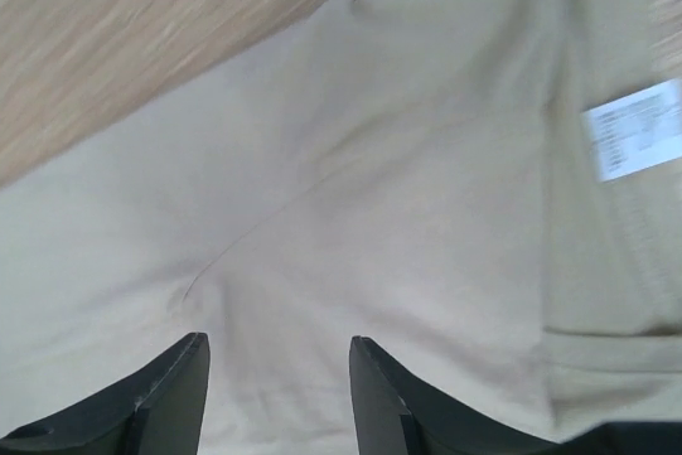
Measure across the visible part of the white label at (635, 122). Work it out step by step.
Actual size: about 3.2 cm
Endpoints: (626, 96), (651, 167)
Size in pixels = sqrt((651 - 626)^2 + (167 - 96)^2) = 75 px
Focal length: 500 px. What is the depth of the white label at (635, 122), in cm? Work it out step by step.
Depth = focal length * actual size / size in pixels = 500 * 3.2 / 75 = 21.3 cm
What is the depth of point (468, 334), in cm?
25.7
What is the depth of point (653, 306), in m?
0.226
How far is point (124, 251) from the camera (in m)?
0.304
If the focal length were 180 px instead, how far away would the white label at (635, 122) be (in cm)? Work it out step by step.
Depth = focal length * actual size / size in pixels = 180 * 3.2 / 75 = 7.7 cm
